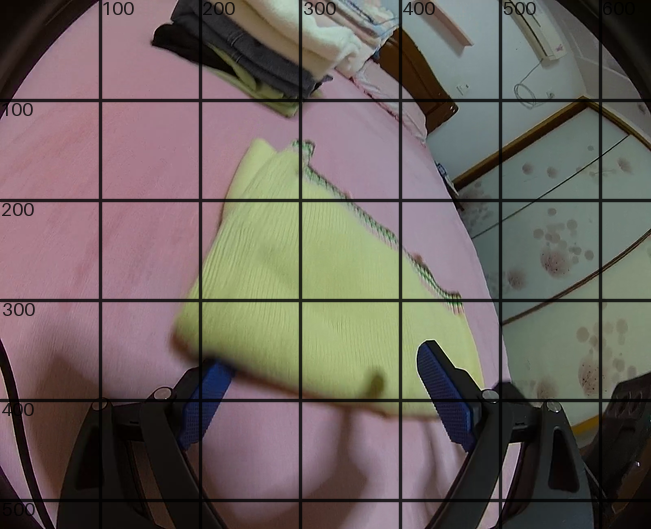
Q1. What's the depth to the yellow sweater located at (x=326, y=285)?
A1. 14cm.

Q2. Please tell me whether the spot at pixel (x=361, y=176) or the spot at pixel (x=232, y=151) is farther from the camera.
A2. The spot at pixel (x=361, y=176).

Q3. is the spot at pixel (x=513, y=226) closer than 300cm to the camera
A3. Yes.

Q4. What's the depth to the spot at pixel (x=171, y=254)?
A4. 10cm.

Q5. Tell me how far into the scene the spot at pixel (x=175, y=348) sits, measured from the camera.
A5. 8cm.

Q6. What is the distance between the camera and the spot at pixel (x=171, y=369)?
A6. 8cm.

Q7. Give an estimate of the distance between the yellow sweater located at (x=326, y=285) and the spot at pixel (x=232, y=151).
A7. 13cm.

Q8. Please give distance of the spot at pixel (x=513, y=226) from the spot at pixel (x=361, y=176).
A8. 160cm.

